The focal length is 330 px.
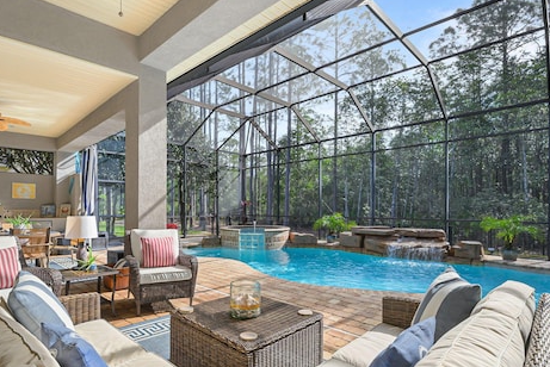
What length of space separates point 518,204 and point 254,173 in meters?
7.65

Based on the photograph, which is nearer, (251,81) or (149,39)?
(149,39)

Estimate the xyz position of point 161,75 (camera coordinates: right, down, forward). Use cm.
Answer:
(-162, -152, 460)

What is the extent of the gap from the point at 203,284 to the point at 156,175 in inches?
65.8

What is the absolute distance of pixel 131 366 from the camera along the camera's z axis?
4.91ft

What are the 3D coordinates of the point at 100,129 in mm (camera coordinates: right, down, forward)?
(-3450, -1061, 6206)

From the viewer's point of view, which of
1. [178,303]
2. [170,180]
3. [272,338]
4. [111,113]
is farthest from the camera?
[170,180]

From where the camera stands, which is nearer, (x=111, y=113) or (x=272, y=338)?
(x=272, y=338)

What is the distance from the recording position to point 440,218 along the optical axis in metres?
9.12

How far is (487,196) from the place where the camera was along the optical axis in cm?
886

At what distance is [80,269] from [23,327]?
2.30 m

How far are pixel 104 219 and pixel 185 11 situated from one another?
789 centimetres

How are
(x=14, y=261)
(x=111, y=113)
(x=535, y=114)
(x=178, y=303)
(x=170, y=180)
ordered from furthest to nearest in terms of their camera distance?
(x=170, y=180)
(x=535, y=114)
(x=111, y=113)
(x=178, y=303)
(x=14, y=261)

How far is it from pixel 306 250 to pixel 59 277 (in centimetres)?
742

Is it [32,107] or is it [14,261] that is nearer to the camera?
[14,261]

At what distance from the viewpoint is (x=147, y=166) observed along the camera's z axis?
170 inches

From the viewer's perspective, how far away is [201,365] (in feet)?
5.98

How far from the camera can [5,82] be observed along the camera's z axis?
4505 millimetres

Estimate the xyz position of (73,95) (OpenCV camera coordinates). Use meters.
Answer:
(-3.29, -1.42, 5.10)

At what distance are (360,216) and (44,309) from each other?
982 cm

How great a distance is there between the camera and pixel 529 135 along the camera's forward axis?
27.8ft

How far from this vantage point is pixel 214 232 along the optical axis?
37.6ft

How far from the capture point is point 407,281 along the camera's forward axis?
6.02m
